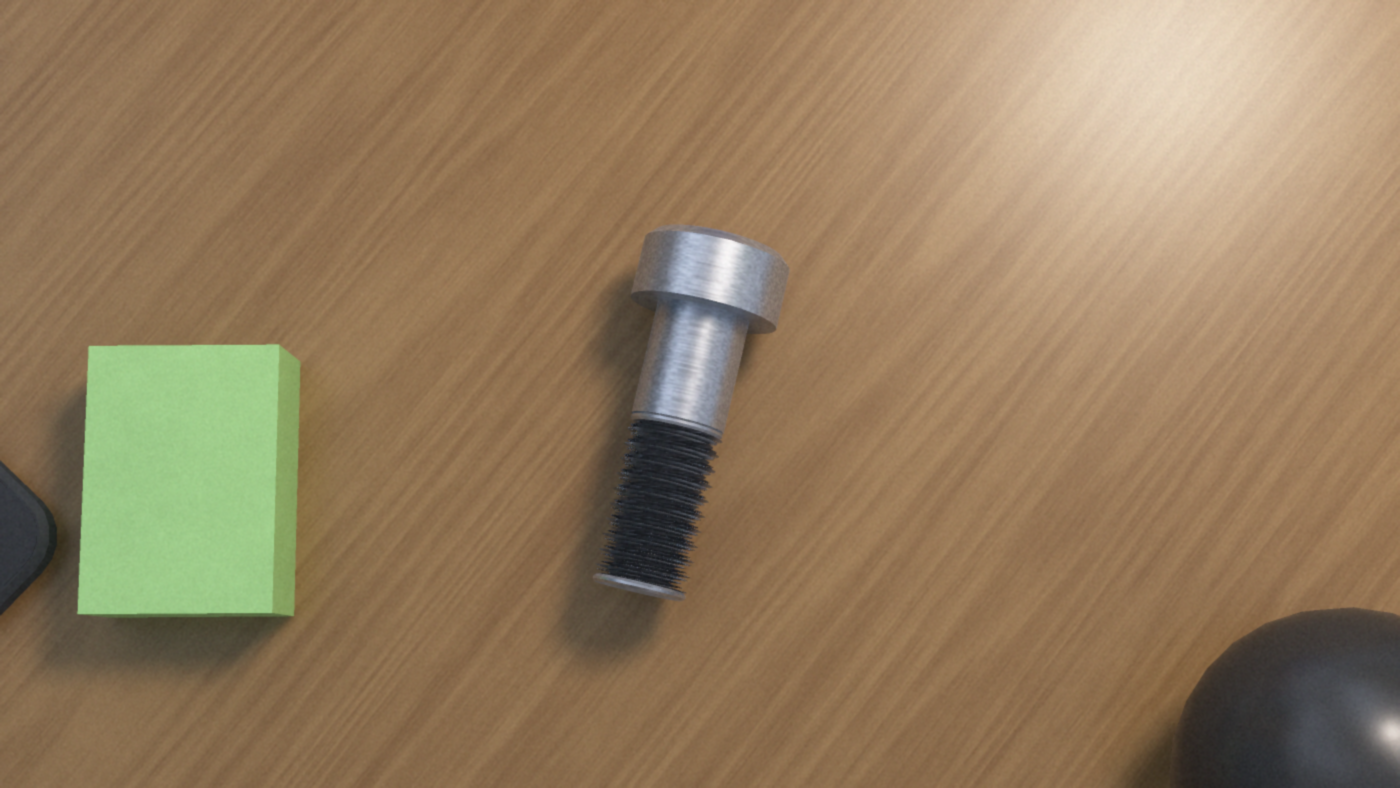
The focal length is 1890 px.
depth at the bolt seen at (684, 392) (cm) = 38
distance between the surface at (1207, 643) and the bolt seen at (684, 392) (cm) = 12
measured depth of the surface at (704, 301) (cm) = 38
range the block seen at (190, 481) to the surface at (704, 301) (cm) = 11
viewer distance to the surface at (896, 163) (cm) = 41
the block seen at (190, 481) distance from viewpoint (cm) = 38
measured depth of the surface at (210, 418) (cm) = 38
